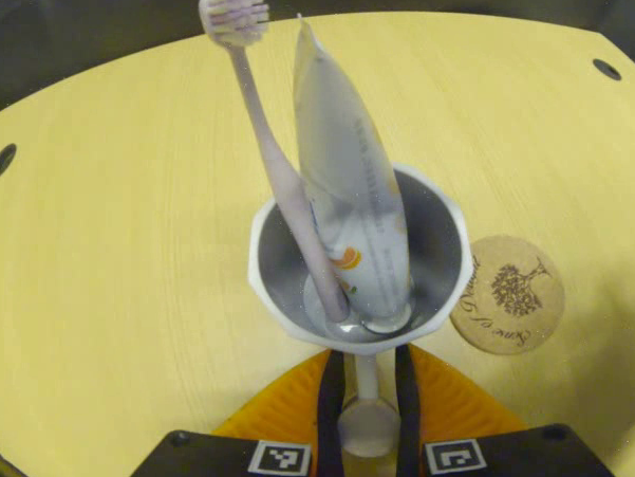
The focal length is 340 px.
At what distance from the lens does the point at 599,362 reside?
0.604 feet

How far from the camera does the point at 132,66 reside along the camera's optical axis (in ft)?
1.10

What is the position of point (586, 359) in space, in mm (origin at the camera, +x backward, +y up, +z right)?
(-188, -120, 209)

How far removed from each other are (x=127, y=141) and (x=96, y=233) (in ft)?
0.36

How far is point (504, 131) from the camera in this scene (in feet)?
0.90

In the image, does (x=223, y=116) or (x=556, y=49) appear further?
(x=556, y=49)

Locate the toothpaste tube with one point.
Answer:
(349, 182)

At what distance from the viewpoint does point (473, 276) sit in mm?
218

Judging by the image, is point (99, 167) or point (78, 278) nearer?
point (78, 278)

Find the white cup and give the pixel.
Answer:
[442, 256]

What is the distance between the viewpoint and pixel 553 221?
0.774 feet

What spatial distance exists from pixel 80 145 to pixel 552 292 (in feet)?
1.55

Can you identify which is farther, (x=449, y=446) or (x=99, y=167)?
(x=99, y=167)

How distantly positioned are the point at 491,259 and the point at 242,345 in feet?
0.62

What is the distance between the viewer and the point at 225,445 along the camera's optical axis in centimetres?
7.3

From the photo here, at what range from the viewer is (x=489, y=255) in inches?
8.81

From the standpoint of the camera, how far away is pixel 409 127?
0.28 meters

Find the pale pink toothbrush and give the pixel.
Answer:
(275,160)

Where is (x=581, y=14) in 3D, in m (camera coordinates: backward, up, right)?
(-0.305, 0.432, 0.445)

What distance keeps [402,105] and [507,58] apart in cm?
20.7

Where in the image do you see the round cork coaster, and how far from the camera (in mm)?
(507, 293), 211 mm
